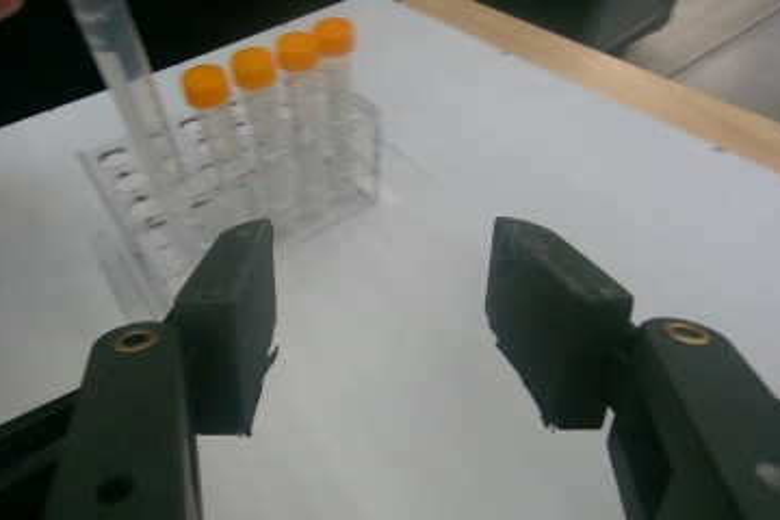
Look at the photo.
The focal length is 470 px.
The camera is separated from the orange cap near (206,87) by 8.1 inches.
For the orange cap near (206,87), the width is 0.7 inches.
